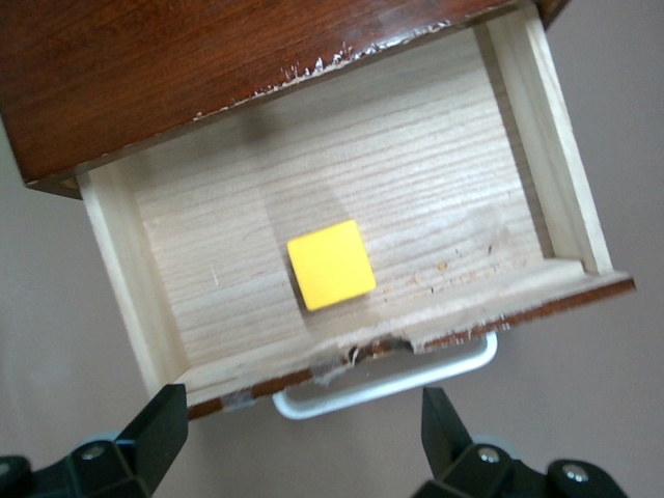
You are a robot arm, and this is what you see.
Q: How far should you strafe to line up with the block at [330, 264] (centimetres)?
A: 0.9 centimeters to the right
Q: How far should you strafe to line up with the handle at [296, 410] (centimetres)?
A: 1.6 centimeters to the left
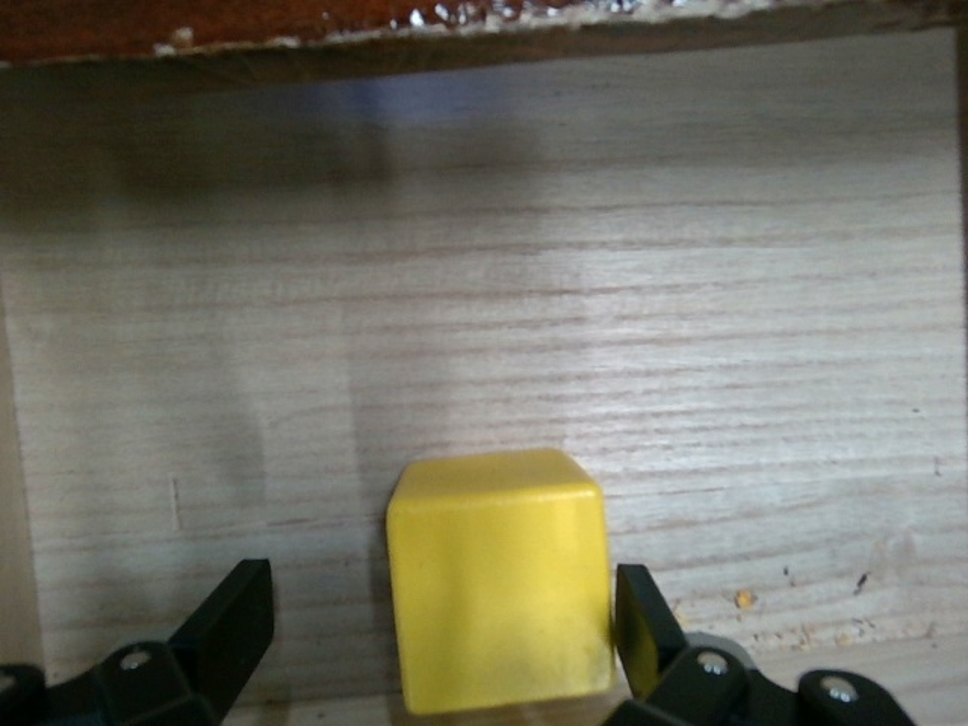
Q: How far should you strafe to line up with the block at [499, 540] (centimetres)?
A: 1.3 centimeters to the right
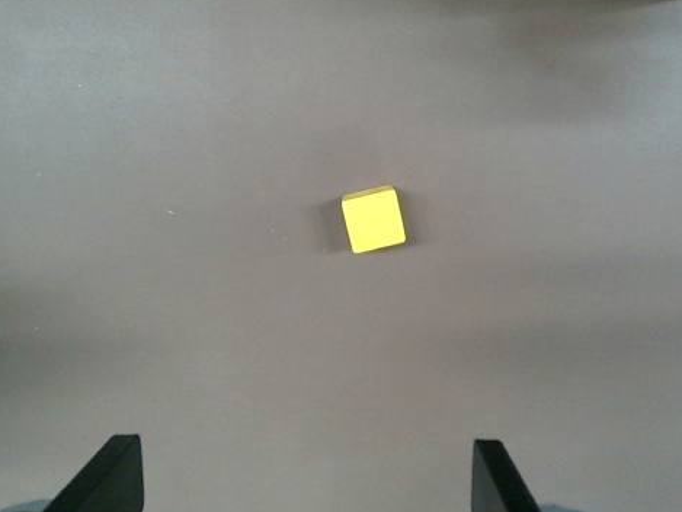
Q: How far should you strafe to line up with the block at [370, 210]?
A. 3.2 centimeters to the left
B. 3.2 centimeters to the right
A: B. 3.2 centimeters to the right
